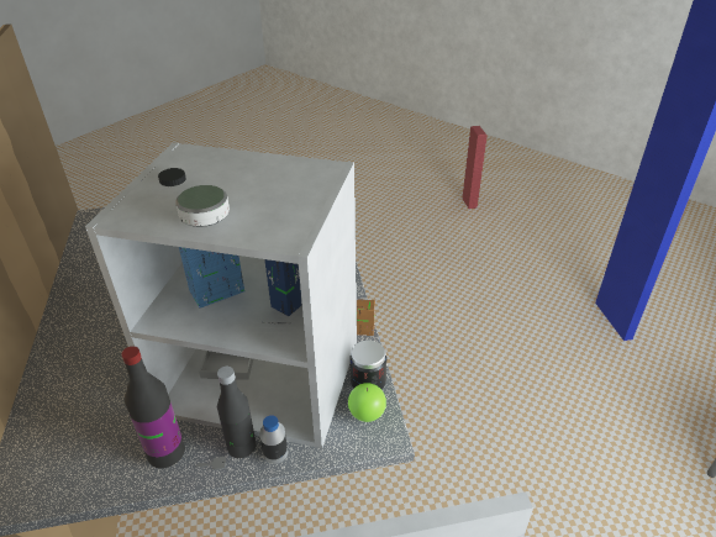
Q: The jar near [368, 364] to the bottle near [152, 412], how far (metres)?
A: 0.45 m
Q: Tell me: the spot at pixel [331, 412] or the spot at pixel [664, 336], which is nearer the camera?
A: the spot at pixel [331, 412]
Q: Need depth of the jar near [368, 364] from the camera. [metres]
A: 1.29 m
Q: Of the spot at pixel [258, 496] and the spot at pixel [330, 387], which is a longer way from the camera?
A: the spot at pixel [258, 496]
